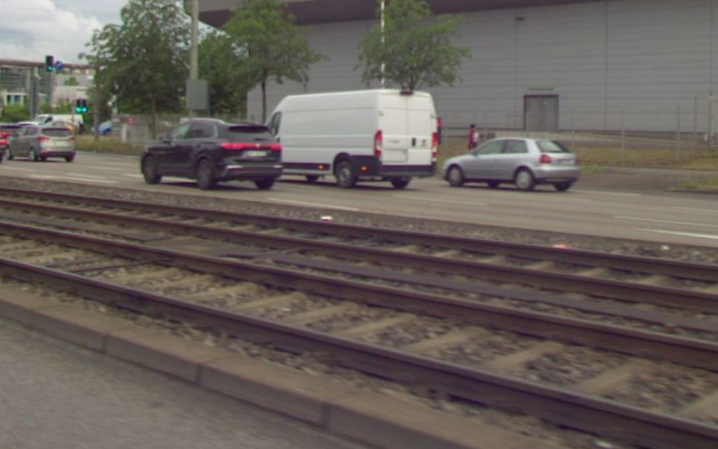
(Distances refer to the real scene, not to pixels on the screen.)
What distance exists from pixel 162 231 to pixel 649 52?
4161 centimetres

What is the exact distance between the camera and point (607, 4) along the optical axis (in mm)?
49686

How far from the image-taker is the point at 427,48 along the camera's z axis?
36683 millimetres

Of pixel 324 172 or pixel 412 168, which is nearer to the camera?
pixel 412 168

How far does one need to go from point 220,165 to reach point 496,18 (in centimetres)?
3846

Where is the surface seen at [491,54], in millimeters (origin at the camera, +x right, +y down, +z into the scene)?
(8317, -10258, 55405)

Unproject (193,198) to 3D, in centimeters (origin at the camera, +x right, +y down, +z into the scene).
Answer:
(-366, -58, 2029)

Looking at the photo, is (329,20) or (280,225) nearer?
(280,225)

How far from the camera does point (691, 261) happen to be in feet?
31.0

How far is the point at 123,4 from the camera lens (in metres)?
52.6

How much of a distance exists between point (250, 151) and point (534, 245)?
980cm

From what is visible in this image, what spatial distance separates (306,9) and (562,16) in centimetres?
1774

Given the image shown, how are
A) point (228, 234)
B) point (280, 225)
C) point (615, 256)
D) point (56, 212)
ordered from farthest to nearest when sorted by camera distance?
1. point (56, 212)
2. point (280, 225)
3. point (228, 234)
4. point (615, 256)

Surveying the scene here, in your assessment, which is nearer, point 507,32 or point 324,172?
point 324,172

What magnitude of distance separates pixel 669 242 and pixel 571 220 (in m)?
3.72

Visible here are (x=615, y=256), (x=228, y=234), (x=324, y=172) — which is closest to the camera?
(x=615, y=256)

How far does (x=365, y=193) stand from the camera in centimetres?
2243

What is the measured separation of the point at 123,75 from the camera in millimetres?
50575

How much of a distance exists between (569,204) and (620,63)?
3199 cm

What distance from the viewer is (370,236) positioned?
11.9 m

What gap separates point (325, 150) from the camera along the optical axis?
23524mm

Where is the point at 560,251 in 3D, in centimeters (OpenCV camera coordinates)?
(215, 26, 973)

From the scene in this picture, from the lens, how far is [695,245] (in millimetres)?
11367
